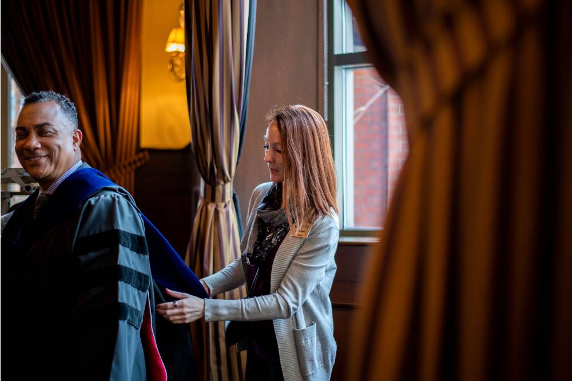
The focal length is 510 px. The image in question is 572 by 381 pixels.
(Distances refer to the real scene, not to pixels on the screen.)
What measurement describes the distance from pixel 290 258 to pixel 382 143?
188 cm

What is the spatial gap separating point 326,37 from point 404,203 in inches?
110

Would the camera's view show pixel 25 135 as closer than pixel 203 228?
Yes

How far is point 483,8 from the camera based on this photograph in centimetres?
66

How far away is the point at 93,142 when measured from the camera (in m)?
4.09

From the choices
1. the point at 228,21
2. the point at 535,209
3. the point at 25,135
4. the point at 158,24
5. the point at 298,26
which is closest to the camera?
the point at 535,209

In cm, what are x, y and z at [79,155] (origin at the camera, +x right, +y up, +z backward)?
(-74, 12, -184)

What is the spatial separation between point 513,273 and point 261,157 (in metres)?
2.87

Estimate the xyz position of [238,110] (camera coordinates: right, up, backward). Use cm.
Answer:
(-27, 47, -297)

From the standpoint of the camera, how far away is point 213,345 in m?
2.86

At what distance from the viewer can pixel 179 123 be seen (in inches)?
158

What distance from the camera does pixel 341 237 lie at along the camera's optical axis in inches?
134

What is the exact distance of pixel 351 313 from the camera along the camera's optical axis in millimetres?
3031

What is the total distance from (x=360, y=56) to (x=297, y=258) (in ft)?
6.56

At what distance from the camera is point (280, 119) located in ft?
6.11

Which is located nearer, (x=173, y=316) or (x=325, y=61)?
(x=173, y=316)

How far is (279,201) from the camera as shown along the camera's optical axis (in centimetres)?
200

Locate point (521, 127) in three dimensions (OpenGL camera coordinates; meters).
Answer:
(0.31, 0.08, -0.66)

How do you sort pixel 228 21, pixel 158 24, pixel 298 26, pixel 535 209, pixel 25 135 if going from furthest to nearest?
pixel 158 24, pixel 298 26, pixel 228 21, pixel 25 135, pixel 535 209

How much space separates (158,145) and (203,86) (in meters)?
1.29

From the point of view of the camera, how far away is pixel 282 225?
192 cm

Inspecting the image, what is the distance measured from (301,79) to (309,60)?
14 cm

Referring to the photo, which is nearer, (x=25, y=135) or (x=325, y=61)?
(x=25, y=135)
